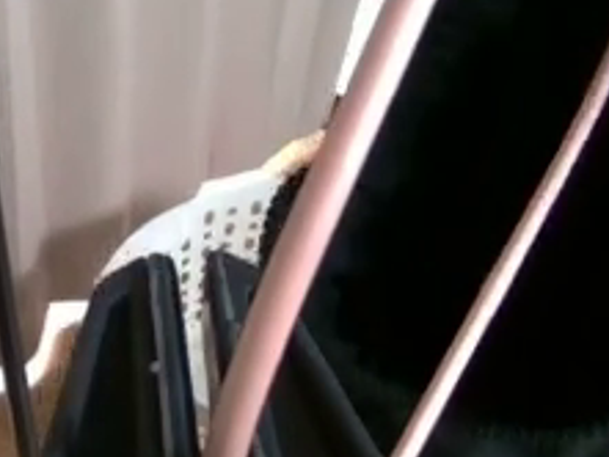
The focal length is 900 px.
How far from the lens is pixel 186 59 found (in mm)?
1285

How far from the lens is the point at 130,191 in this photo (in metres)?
1.33

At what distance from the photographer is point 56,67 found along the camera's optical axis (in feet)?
3.43

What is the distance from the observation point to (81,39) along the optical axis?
1.05m

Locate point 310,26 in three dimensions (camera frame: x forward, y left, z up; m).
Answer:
(1.561, 0.000, 0.331)

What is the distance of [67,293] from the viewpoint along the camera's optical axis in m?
1.37

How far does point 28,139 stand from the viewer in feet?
3.48

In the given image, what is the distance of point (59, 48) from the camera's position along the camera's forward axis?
1030 millimetres

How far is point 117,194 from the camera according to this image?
4.264 feet

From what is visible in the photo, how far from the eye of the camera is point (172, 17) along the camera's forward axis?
3.921 feet

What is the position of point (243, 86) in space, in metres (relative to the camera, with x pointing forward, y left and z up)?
(1.489, 0.102, 0.226)
